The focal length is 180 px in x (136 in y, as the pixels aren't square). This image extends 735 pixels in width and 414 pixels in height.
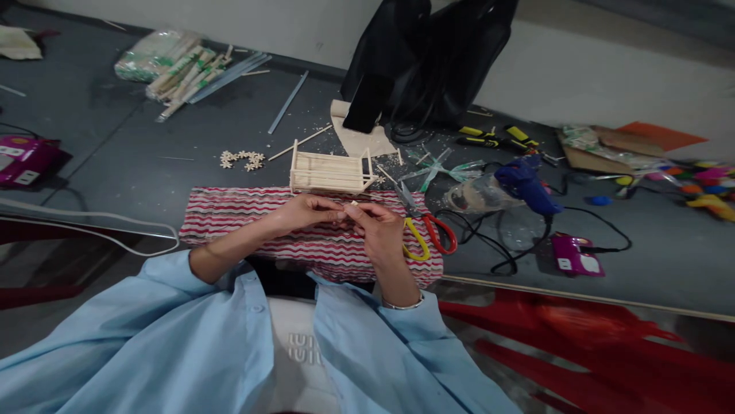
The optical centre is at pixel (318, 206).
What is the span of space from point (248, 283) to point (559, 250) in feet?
2.162

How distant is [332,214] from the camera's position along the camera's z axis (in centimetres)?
27.5

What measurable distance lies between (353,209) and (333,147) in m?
0.222

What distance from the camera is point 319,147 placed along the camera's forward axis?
39.8 centimetres

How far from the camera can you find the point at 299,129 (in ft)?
1.344

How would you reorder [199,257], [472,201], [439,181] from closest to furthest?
[199,257] < [472,201] < [439,181]

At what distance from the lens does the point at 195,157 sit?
0.349 m

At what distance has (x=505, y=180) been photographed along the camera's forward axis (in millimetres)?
275

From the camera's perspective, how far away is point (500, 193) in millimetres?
293

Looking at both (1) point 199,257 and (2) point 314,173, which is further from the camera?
(2) point 314,173

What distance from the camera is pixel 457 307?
2.377 ft

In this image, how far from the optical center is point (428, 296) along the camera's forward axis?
29.4cm

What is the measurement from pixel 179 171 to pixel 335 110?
37.2cm

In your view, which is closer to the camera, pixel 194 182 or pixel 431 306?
pixel 431 306

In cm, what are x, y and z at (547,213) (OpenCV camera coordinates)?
(33.1, 1.4, 26.2)

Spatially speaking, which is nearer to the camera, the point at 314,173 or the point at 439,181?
the point at 314,173

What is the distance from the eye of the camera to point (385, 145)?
423 millimetres

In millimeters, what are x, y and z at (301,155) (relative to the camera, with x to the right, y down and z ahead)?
(-29, -125, 340)

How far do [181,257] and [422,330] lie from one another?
1.235 ft

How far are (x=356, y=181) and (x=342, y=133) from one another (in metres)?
0.188

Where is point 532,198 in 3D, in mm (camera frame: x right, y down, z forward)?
(315, -14, 267)

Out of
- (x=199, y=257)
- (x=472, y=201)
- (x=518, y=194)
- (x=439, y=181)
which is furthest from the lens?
(x=439, y=181)

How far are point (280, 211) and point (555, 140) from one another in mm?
862
